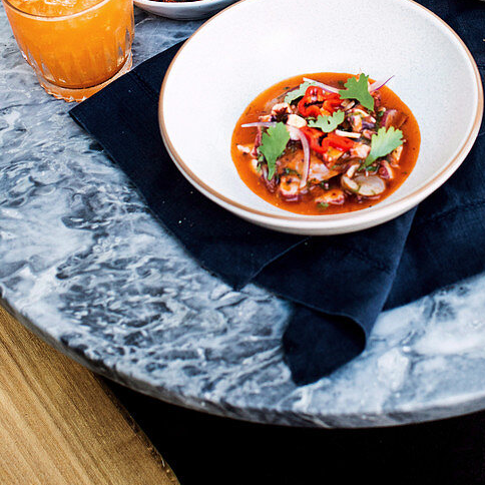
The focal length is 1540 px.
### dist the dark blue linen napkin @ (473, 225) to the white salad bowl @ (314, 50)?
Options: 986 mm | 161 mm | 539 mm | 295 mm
161 mm

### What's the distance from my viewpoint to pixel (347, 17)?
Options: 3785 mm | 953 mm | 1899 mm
953 mm

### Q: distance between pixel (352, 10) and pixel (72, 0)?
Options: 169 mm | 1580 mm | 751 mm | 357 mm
169 mm

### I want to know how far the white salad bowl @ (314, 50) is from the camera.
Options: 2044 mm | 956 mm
956 mm

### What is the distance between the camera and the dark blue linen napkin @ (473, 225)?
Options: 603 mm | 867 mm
867 mm

